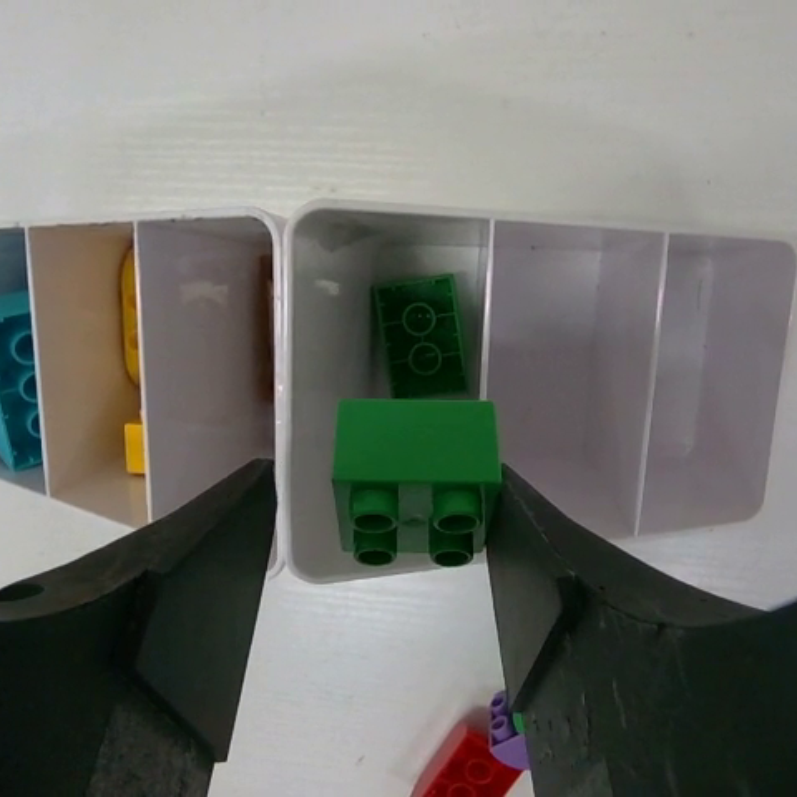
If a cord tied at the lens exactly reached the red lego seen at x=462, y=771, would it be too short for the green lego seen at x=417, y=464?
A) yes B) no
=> B
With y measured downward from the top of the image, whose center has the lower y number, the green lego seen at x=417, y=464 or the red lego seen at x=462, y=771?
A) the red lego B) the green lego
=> B
